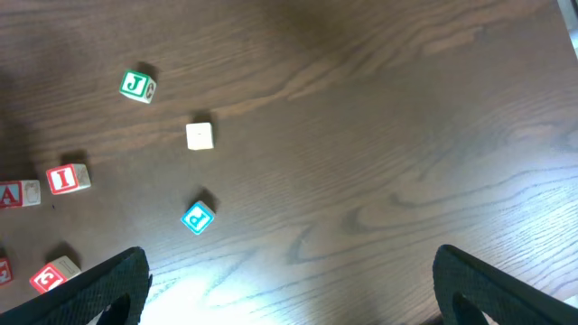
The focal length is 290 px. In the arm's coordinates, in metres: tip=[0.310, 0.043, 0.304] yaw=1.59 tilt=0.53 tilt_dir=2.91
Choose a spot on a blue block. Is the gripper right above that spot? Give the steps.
Blue block: pixel (197, 218)
Where the gripper would land: (255, 204)
Error right in the picture ~ -0.072 m
Error up in the picture ~ -0.015 m
Picture right, in the arm's axes = (cos(yaw), sin(yaw)) = (cos(1.59), sin(1.59)) = (-0.019, 1.000)
Picture up, in the arm's axes = (-sin(yaw), cos(yaw)) = (-1.000, -0.019)
Move = error right * picture right + error up * picture up = -0.072 * (-0.019, 1.000) + (-0.015) * (-1.000, -0.019) = (0.016, -0.072) m
Goal = tip + move = (0.310, 0.043) + (0.016, -0.072) = (0.326, -0.029) m
Distance to move = sqrt(0.016**2 + (-0.072)**2) = 0.074 m
Lined up (within 0.02 m)? 0.074 >= 0.02, so no
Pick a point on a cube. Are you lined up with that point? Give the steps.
Cube: pixel (139, 85)
Where the gripper would land: (255, 204)
Error right in the picture ~ -0.146 m
Error up in the picture ~ 0.150 m
Picture right, in the arm's axes = (cos(yaw), sin(yaw)) = (cos(1.59), sin(1.59)) = (-0.019, 1.000)
Picture up, in the arm's axes = (-sin(yaw), cos(yaw)) = (-1.000, -0.019)
Move = error right * picture right + error up * picture up = -0.146 * (-0.019, 1.000) + 0.150 * (-1.000, -0.019) = (-0.147, -0.149) m
Goal = tip + move = (0.310, 0.043) + (-0.147, -0.149) = (0.163, -0.106) m
Distance to move = sqrt((-0.147)**2 + (-0.149)**2) = 0.209 m
Lined up (within 0.02 m)? 0.209 >= 0.02, so no
